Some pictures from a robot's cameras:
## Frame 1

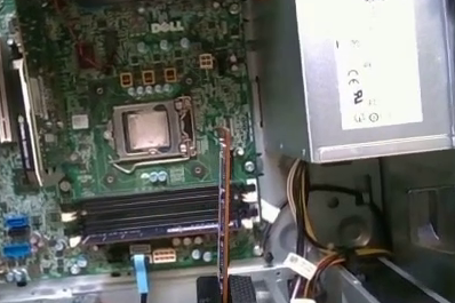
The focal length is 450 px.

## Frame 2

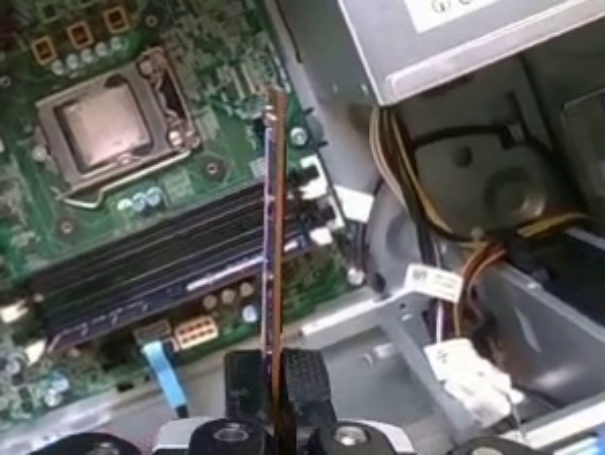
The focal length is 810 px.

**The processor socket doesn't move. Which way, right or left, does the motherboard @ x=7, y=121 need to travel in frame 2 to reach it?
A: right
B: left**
A: right

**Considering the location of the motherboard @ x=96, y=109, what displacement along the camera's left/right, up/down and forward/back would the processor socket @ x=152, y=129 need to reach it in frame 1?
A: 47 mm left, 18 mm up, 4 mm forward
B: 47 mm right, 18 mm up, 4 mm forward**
A: 47 mm left, 18 mm up, 4 mm forward

